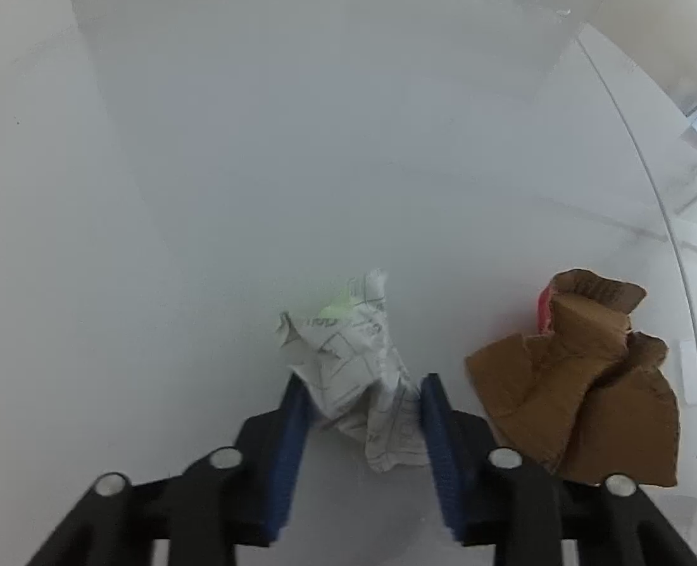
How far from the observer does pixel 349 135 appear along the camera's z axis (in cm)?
17.5

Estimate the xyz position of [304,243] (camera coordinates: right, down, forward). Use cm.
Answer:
(-1.7, -1.5, 14.8)

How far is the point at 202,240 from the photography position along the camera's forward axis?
143 mm

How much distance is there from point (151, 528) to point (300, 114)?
176 mm

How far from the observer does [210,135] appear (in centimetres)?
16.5

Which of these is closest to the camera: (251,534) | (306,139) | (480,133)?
(251,534)

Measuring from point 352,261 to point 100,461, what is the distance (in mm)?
120

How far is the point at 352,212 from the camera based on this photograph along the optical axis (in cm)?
15.7

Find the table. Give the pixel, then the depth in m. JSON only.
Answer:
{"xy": [181, 166], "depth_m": 0.155}

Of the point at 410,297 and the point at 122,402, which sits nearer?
the point at 122,402

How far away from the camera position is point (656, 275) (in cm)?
17.3

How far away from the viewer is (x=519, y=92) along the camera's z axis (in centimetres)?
21.7

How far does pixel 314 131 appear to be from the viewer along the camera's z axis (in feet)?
0.569

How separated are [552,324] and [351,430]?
78 mm

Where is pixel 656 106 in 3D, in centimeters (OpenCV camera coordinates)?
(30.8, -18.3, 27.1)

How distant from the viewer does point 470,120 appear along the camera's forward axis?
194 mm

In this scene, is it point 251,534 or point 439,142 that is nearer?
point 251,534

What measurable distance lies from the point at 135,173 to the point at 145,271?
0.167 ft
